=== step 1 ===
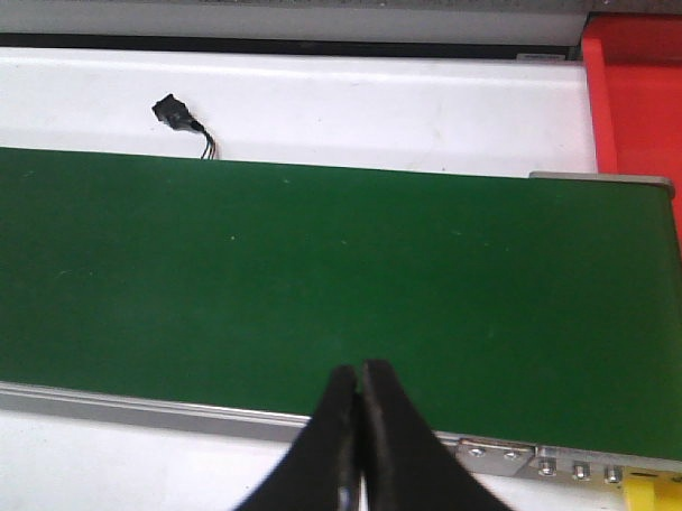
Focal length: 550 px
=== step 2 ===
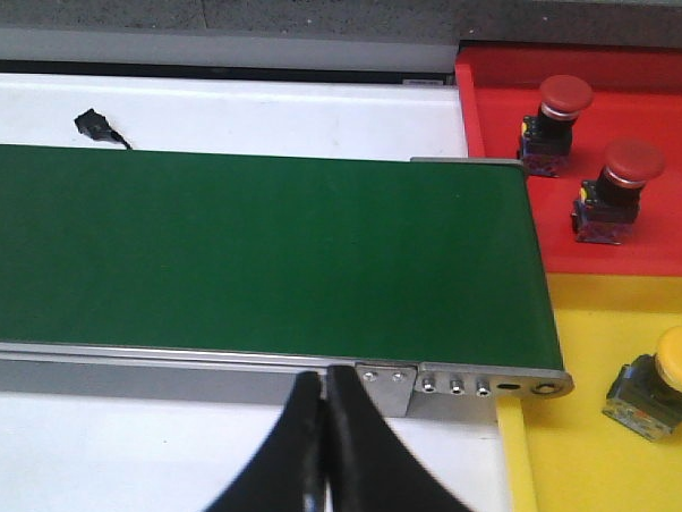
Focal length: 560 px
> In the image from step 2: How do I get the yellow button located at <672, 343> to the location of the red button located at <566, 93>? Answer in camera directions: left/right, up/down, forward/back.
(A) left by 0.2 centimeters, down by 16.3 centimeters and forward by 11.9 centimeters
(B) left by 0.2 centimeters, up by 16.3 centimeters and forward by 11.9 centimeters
B
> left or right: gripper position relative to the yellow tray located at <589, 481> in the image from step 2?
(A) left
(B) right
A
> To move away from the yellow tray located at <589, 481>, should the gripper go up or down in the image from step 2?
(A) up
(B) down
A
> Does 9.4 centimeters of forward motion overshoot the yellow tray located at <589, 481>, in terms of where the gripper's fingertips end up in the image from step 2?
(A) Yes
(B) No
B
